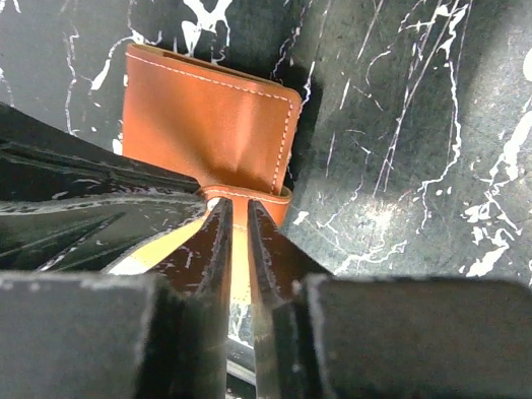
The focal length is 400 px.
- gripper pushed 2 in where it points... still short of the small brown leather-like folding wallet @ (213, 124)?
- no
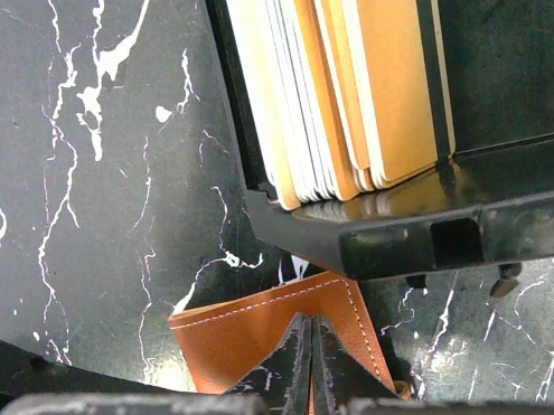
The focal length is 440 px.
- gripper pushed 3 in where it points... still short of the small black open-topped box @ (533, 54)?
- no
